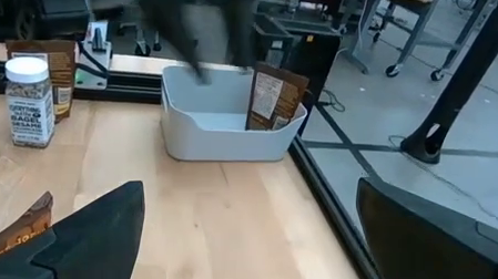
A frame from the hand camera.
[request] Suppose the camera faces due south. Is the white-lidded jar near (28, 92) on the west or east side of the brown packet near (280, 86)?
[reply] east
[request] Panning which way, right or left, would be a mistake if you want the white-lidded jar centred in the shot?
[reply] right
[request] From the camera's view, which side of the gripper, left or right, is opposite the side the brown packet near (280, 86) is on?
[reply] left
